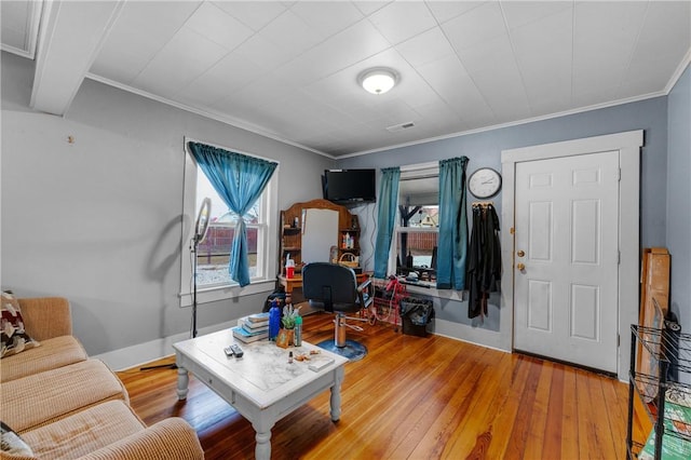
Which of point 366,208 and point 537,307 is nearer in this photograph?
point 537,307

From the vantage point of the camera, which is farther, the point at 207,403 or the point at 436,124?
the point at 436,124

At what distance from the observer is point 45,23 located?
147cm

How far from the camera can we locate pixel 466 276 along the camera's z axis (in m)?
3.32

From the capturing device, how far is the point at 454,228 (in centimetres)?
343

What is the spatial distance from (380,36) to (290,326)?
204 centimetres

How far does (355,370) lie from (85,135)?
9.91 feet

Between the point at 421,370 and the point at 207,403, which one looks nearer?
the point at 207,403

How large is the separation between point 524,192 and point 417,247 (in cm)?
151

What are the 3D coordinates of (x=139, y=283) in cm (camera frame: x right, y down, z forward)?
(-190, 49, 262)

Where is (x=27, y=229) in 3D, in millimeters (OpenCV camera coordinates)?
(-2345, -4, 2090)

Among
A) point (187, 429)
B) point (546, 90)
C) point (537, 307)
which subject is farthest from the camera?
point (537, 307)

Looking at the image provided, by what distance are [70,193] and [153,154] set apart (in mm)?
711

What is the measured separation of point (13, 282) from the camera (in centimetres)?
204

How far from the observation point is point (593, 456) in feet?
5.31

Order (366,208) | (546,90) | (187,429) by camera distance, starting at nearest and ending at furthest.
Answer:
(187,429) < (546,90) < (366,208)

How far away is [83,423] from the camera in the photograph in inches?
47.6

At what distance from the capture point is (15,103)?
2049 mm

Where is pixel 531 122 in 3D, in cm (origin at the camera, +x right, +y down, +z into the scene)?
(198, -114, 301)

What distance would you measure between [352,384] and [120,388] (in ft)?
5.08

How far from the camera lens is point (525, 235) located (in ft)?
9.92

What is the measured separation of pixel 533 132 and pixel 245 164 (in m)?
3.22

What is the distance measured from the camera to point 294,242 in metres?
3.96
